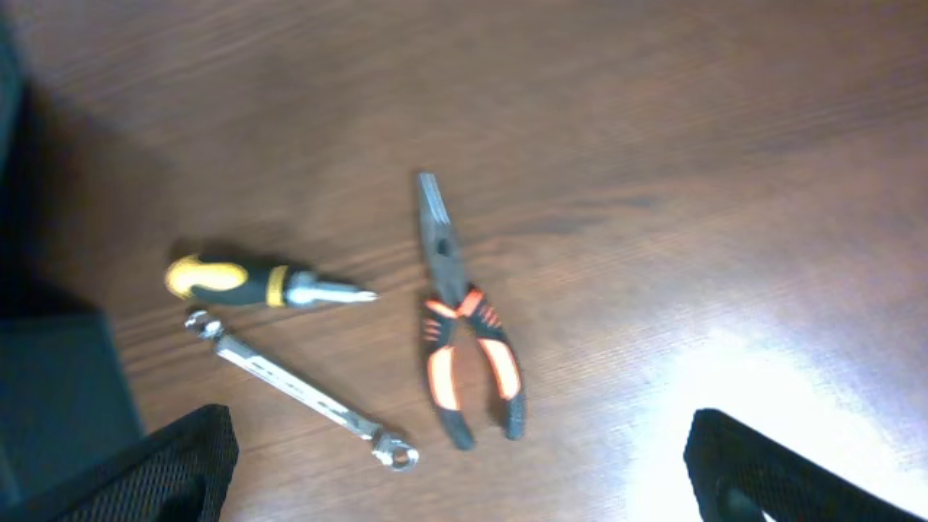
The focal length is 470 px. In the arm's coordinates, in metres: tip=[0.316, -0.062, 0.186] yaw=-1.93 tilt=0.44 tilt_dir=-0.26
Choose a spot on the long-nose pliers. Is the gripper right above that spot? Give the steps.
Long-nose pliers: pixel (461, 303)
Going straight down, the gripper lands at: (475, 322)
Gap right in the image: about -0.007 m
Gap up in the image: about 0.011 m
Image right, in the arm's axes = (cos(yaw), sin(yaw)) = (cos(-1.93), sin(-1.93)) = (-0.352, -0.936)
Image up, in the arm's axes = (-sin(yaw), cos(yaw)) = (0.936, -0.352)
Move = gap right * image right + gap up * image up = -0.007 * (-0.352, -0.936) + 0.011 * (0.936, -0.352) = (0.013, 0.003) m
Target = tip + move = (0.316, -0.062) + (0.013, 0.003) = (0.329, -0.059) m
Distance to move = sqrt(0.013^2 + 0.003^2) = 0.013 m
Lined up (within 0.02 m)? 0.013 < 0.02, so yes
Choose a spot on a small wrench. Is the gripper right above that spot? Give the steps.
Small wrench: pixel (395, 451)
Going straight down, the gripper lands at: (475, 322)
Gap right in the image: about -0.050 m
Gap up in the image: about -0.083 m
Image right, in the arm's axes = (cos(yaw), sin(yaw)) = (cos(-1.93), sin(-1.93)) = (-0.352, -0.936)
Image up, in the arm's axes = (-sin(yaw), cos(yaw)) = (0.936, -0.352)
Move = gap right * image right + gap up * image up = -0.050 * (-0.352, -0.936) + (-0.083) * (0.936, -0.352) = (-0.060, 0.076) m
Target = tip + move = (0.316, -0.062) + (-0.060, 0.076) = (0.256, 0.014) m
Distance to move = sqrt((-0.060)^2 + 0.076^2) = 0.097 m
Lined up (within 0.02 m)? 0.097 >= 0.02, so no
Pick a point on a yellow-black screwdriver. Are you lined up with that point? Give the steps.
Yellow-black screwdriver: pixel (221, 280)
Going straight down, the gripper lands at: (475, 322)
Gap right in the image: about -0.145 m
Gap up in the image: about 0.025 m
Image right, in the arm's axes = (cos(yaw), sin(yaw)) = (cos(-1.93), sin(-1.93)) = (-0.352, -0.936)
Image up, in the arm's axes = (-sin(yaw), cos(yaw)) = (0.936, -0.352)
Move = gap right * image right + gap up * image up = -0.145 * (-0.352, -0.936) + 0.025 * (0.936, -0.352) = (0.074, 0.127) m
Target = tip + move = (0.316, -0.062) + (0.074, 0.127) = (0.390, 0.065) m
Distance to move = sqrt(0.074^2 + 0.127^2) = 0.147 m
Lined up (within 0.02 m)? 0.147 >= 0.02, so no
